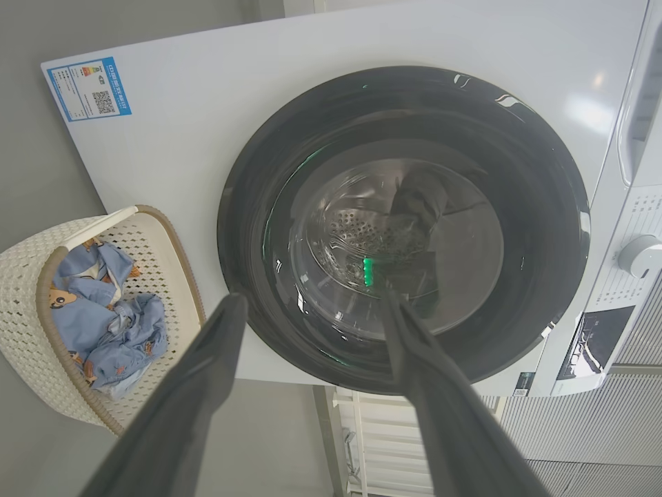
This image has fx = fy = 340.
(1) Under 20 in from the camera, pixel (405,37)? (Y/N)
Solution: Y
(2) How far apart, point to point, are the door near (402,228) and pixel (2,121)? Report lengths in inches. Number only.
Solution: 20.9
(3) Which one is deeper in the image, pixel (136,98) or the basket near (18,311)?
Solution: pixel (136,98)
(4) Work out how far pixel (2,121) is from the camera's viewpoint. Report lengths in inches. Number only.
Solution: 15.1
(5) How far back from the lens is pixel (241,443)? Report lengths in inches. Number only.
Solution: 39.4
